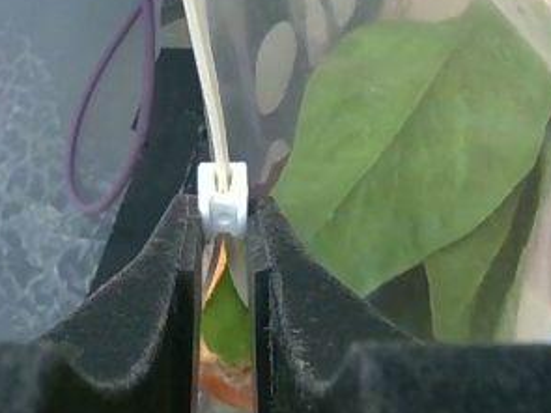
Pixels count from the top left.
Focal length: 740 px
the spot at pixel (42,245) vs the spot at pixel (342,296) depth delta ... 43.0 centimeters
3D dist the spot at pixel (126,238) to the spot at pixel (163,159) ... 5.7 centimeters
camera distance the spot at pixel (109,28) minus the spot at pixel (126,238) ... 8.6 centimeters
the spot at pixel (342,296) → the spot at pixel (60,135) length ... 49.8 centimeters
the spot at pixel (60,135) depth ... 55.7 centimeters
